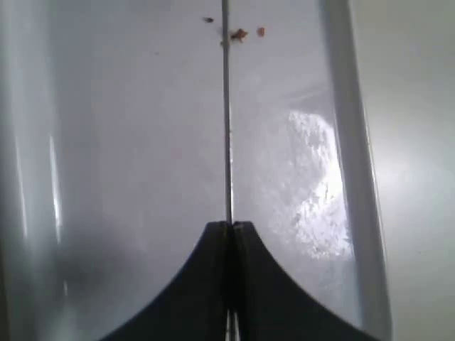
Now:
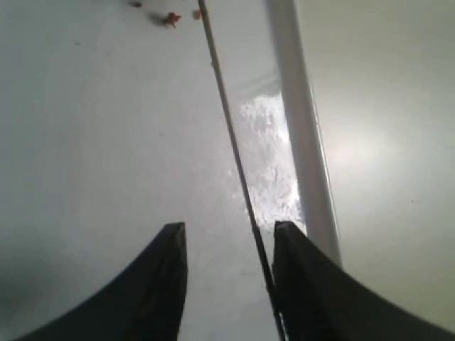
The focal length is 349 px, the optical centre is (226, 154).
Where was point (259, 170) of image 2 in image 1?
[311, 186]
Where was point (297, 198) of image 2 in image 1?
[345, 217]
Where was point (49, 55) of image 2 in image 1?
[132, 63]
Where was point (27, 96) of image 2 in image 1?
[111, 100]
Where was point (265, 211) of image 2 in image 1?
[315, 227]
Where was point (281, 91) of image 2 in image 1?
[334, 108]
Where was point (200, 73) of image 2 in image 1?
[261, 87]
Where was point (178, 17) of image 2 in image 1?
[246, 33]
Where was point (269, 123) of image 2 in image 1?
[321, 139]
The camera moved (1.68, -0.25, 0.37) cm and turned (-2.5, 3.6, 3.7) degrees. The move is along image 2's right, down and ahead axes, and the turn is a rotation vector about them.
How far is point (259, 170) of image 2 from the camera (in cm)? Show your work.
Same point in image 1: (311, 186)
Lens distortion: small
With the camera's turn undone = (311, 186) rotated by (2.5, -3.6, -3.7) degrees = (289, 166)
Parallax in x = 289 − 259 = 30 px
Pixels from centre = 289 − 226 = 63 px
Depth = (focal length × move right − pixels from centre × move ahead) / parallax = (349 × 1.68 − 63 × 0.37) / 30 = (586.32 − 23.31) / 30 = 563.01 / 30 = 18.8 cm
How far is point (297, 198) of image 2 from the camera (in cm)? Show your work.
Same point in image 1: (345, 217)
Lens distortion: small
With the camera's turn undone = (345, 217) rotated by (2.5, -3.6, -3.7) degrees = (324, 193)
Parallax in x = 324 − 297 = 27 px
Pixels from centre = 324 − 226 = 98 px
Depth = (focal length × move right − pixels from centre × move ahead) / parallax = (349 × 1.68 − 98 × 0.37) / 27 = (586.32 − 36.26) / 27 = 550.06 / 27 = 20.4 cm
